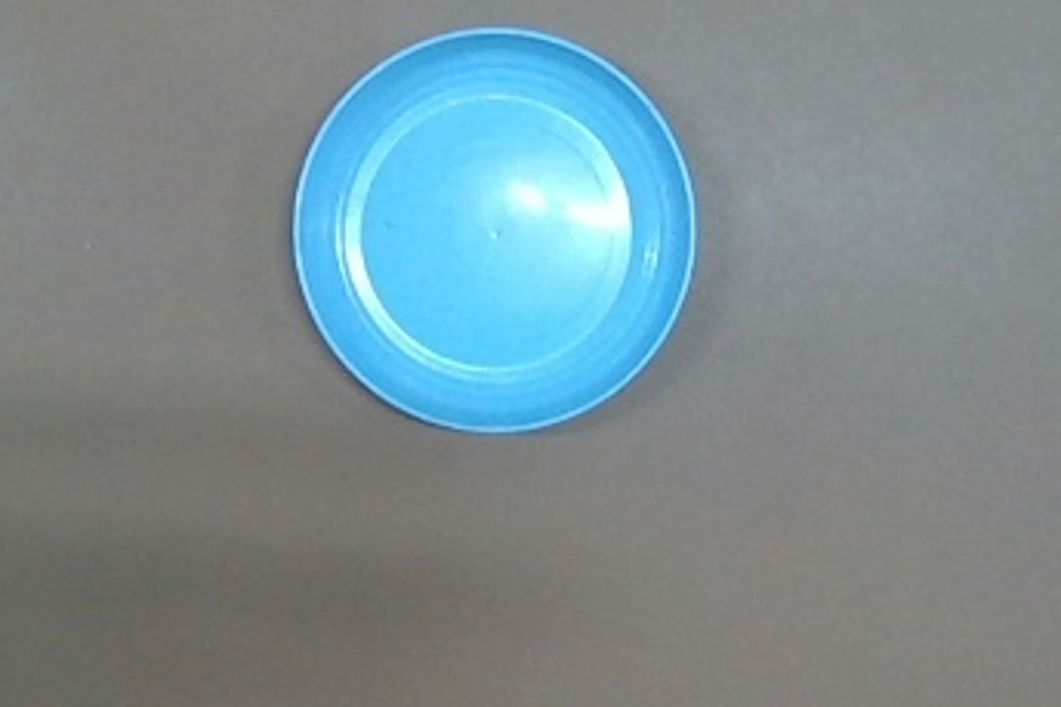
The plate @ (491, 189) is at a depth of 60 cm.
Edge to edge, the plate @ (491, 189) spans 20 cm.
